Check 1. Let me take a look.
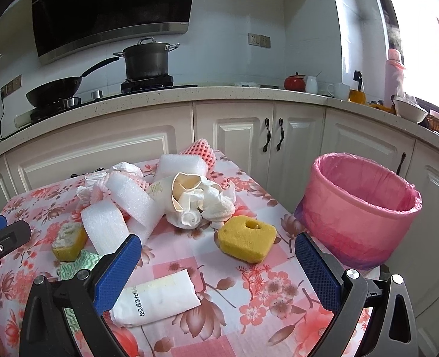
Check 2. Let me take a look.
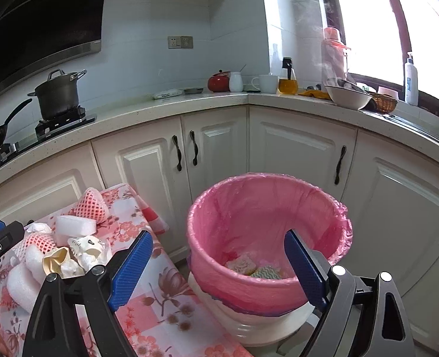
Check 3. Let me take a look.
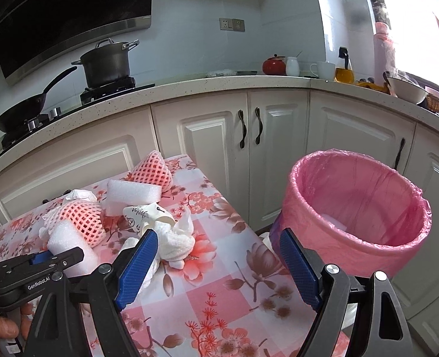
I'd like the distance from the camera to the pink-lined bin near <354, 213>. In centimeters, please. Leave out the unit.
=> 30.5
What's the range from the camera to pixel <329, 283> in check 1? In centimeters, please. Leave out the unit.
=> 6.4
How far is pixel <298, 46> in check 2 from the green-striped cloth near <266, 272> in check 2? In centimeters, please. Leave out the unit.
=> 118.4
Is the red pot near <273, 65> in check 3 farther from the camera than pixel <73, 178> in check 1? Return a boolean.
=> True
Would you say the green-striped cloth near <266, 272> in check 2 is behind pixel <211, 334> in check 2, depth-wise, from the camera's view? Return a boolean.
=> True
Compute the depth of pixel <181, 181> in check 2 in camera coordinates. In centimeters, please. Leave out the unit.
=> 65.9
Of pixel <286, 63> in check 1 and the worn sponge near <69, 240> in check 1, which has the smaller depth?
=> worn sponge near <69, 240> in check 1
